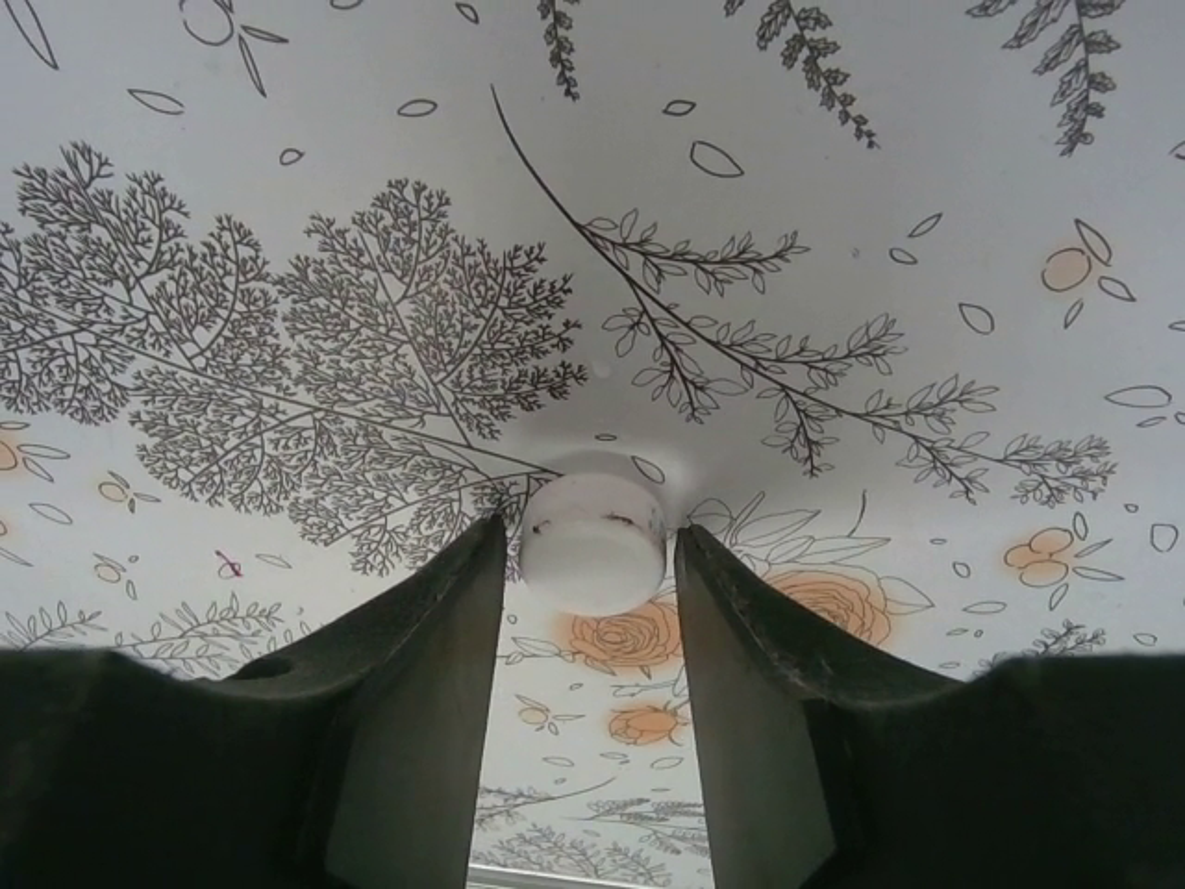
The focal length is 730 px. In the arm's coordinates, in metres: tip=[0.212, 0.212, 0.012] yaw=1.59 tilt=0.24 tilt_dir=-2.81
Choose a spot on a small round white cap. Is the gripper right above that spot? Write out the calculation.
Small round white cap: pixel (593, 538)
Going straight down, the gripper lands at: (587, 535)
Error right in the image ≈ 0.001 m
Error up in the image ≈ 0.010 m
Image right, in the arm's axes = (cos(yaw), sin(yaw)) = (cos(1.59), sin(1.59)) = (-0.019, 1.000)
Image up, in the arm's axes = (-sin(yaw), cos(yaw)) = (-1.000, -0.019)
Move = error right * image right + error up * image up = 0.001 * (-0.019, 1.000) + 0.010 * (-1.000, -0.019) = (-0.010, 0.001) m
Goal = tip + move = (0.212, 0.212) + (-0.010, 0.001) = (0.202, 0.213) m
Distance to move = sqrt((-0.010)^2 + 0.001^2) = 0.010 m
Lined up (within 0.02 m)? 0.010 < 0.02, so yes
